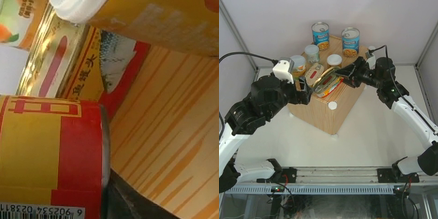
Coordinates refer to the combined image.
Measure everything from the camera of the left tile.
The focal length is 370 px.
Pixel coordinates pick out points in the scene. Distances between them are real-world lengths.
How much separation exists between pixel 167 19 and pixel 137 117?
3.39 inches

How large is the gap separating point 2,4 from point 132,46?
0.10 m

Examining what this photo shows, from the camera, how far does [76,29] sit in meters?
0.21

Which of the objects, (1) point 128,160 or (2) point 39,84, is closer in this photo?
(1) point 128,160

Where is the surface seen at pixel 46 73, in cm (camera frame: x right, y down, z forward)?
(-4.3, -2.4, 24.7)

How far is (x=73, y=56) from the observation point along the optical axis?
0.20 m

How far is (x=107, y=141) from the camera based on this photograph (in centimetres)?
12.4

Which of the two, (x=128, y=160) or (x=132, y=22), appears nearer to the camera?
(x=132, y=22)

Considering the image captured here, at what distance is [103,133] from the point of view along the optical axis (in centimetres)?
12.5

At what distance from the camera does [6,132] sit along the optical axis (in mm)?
116

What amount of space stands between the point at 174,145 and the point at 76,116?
0.07 metres

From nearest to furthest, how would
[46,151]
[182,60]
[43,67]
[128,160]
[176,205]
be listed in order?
[46,151], [176,205], [182,60], [128,160], [43,67]

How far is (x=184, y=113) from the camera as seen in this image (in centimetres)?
17.7

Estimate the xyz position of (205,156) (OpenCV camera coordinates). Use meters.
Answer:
(0.039, 0.020, 0.159)

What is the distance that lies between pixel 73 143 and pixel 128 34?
0.165 ft

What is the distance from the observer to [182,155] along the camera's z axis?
0.17 metres

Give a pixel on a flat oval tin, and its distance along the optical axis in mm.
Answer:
[65,62], 221 mm

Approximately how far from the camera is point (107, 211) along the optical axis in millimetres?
119
